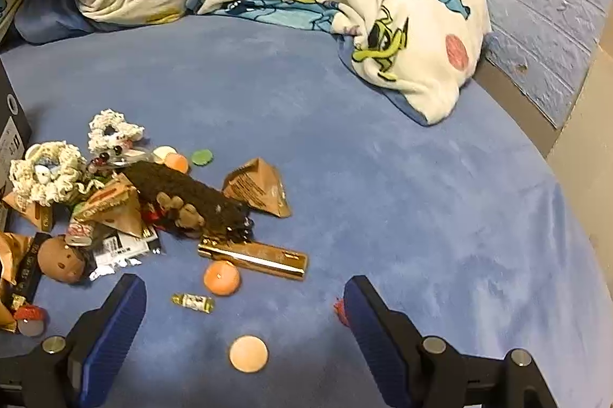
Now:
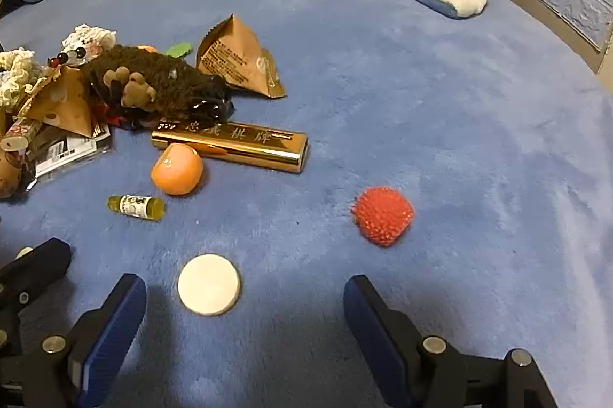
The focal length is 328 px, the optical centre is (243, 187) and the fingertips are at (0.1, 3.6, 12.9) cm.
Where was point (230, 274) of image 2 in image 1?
[262, 348]
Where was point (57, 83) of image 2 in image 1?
[119, 198]
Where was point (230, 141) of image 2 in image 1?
[257, 257]
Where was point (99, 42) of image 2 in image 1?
[130, 137]
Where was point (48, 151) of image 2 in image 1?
[103, 245]
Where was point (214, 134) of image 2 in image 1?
[246, 252]
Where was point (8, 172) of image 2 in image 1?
[77, 265]
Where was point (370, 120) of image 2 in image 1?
[351, 238]
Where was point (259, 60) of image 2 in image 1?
[273, 187]
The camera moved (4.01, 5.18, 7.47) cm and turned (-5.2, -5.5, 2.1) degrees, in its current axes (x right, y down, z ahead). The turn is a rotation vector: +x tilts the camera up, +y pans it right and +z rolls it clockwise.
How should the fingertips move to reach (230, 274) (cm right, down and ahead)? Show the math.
In image 1: (262, 348)
Lens distortion: significant, but it mostly cancels in the depth
Without the rotation = (262, 348) rotated by (5.2, 5.5, -2.1) degrees = (298, 313)
Parallax in x = 298 − 230 = 68 px
Pixels from centre = 298 − 243 = 55 px
Depth = (focal length × move right − pixels from centre × move ahead) / parallax = (328 × 4.01 − 55 × 7.47) / 68 = (1315.28 − 410.85) / 68 = 904.43 / 68 = 13.3 cm
Right of the camera = (x − centre x) × depth / focal length = (230 − 243) × 13.3 / 328 = -0.5 cm
Down from the camera = (y − centre y) × depth / focal length = (274 − 187) × 13.3 / 328 = 3.5 cm
Offset = (right, down, depth) − fingertips = (-0.5, 3.5, 13.3) − (0.1, 3.6, 12.9) = (-0.6, -0.1, 0.4) cm
Between the fingers? yes
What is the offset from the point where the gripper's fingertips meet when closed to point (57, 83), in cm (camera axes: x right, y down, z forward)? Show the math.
In image 1: (119, 198)
Lens distortion: too large to triangulate
Depth by eye ≈ 15.9 cm
Right of the camera ≈ -10.6 cm
Down from the camera ≈ -6.0 cm
Offset = (right, down, depth) − fingertips = (-10.6, -6.0, 15.9) − (0.1, 3.6, 12.9) = (-10.7, -9.6, 3.0) cm
Between the fingers? no
